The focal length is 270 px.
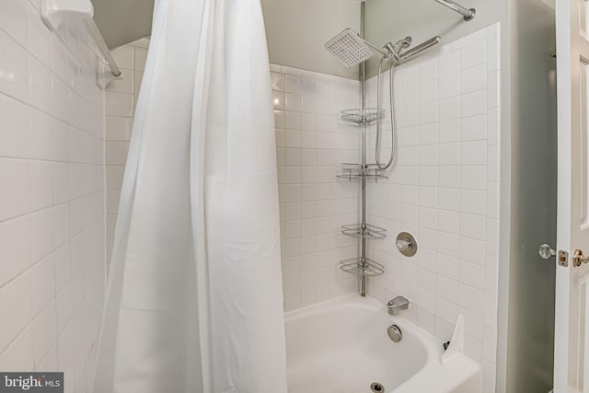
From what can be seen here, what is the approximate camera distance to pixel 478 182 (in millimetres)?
1145

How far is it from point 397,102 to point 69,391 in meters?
1.75

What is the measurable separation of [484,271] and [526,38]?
0.99 meters

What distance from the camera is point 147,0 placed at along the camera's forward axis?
121cm

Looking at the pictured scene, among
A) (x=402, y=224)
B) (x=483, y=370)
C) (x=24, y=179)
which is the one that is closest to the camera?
(x=24, y=179)

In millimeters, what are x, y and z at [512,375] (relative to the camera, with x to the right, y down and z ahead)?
(909, 750, 1120)

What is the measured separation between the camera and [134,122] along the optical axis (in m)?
0.65

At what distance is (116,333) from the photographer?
0.64 metres

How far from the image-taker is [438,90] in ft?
4.22

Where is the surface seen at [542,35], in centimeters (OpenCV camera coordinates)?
(111, -72, 120)

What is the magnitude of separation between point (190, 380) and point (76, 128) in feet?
2.60

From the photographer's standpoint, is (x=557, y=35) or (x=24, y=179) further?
(x=557, y=35)

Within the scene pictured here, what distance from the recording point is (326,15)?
162 cm

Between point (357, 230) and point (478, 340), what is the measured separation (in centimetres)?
80

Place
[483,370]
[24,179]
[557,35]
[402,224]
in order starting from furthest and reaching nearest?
[402,224] > [483,370] > [557,35] > [24,179]

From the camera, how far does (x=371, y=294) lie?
1.72 meters

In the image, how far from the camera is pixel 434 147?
1.30 metres

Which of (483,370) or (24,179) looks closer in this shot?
(24,179)

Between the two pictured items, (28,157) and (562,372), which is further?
(562,372)

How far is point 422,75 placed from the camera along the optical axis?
53.4 inches

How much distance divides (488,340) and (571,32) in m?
1.21

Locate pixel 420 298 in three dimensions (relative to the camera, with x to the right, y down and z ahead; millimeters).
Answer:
(661, 538, 1411)

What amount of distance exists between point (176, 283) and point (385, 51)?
4.86ft
